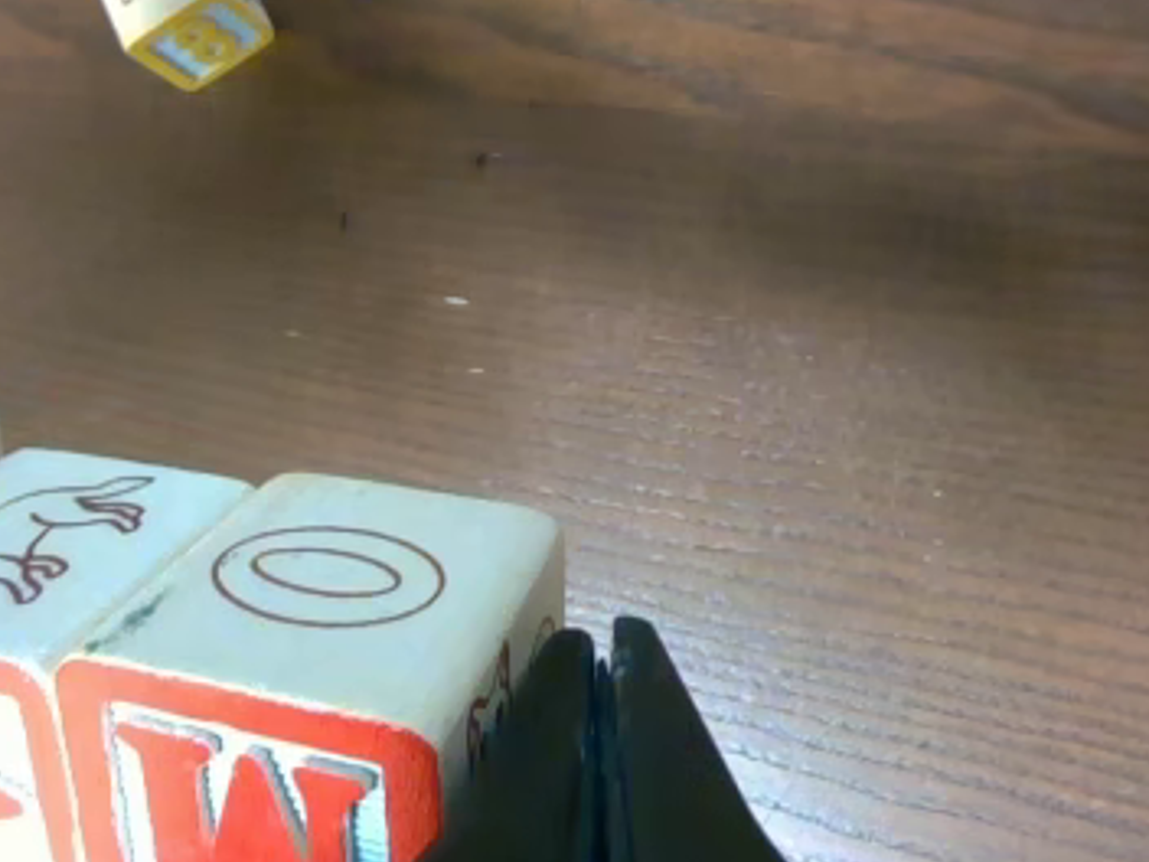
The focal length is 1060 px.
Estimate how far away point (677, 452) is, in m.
0.237
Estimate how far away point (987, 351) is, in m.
0.224
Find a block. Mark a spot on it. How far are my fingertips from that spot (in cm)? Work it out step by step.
Where the fingertips would meet: pixel (569, 714), depth ~ 9.5 cm
Block: pixel (288, 687), depth ~ 7.3 cm
Ahead = object depth - fingertip depth = 7.3 - 9.5 = -2.2 cm
Right of the fingertips ~ -1.9 cm
Down from the fingertips ~ -1.0 cm
Straight-line distance = sqrt(ahead**2 + right**2 + down**2) = sqrt((-2.2)**2 + (-1.9)**2 + (-1.0)**2) = 3.1 cm
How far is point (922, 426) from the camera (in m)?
0.224
